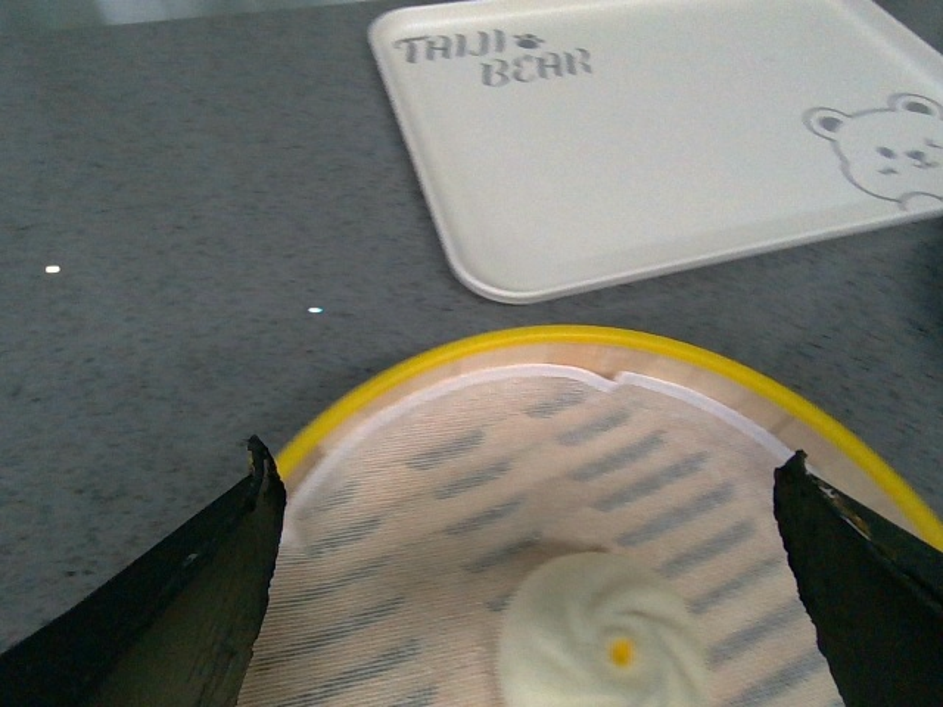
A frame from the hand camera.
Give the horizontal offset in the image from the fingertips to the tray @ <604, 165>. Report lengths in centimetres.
It comes to 7 cm right.
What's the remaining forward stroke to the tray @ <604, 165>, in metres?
0.28 m or so.
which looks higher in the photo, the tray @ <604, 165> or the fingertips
The tray @ <604, 165> is higher in the photo.
